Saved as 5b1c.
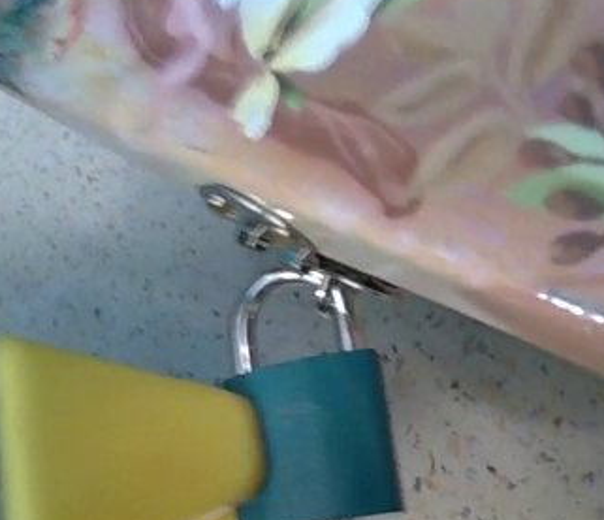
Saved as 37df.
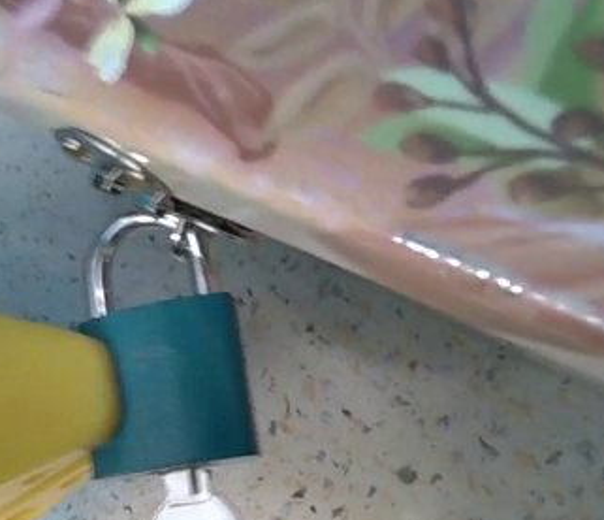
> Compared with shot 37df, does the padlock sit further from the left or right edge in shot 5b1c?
Left.
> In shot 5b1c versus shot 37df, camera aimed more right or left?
Left.
